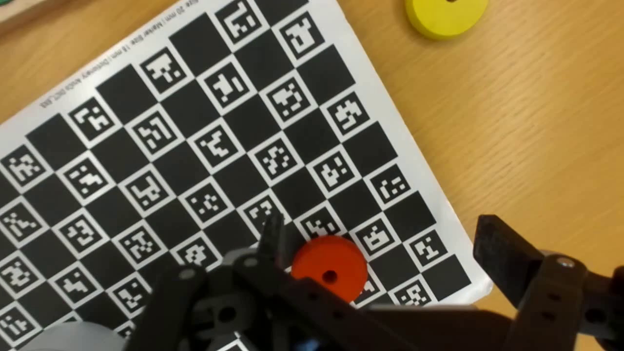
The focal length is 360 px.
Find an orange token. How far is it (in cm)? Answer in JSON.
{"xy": [330, 261], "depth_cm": 17.1}
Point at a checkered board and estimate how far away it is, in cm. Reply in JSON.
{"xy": [226, 123], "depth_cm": 16.4}
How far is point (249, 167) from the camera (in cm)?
16.9
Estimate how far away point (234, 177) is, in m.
0.17
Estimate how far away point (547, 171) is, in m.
0.19
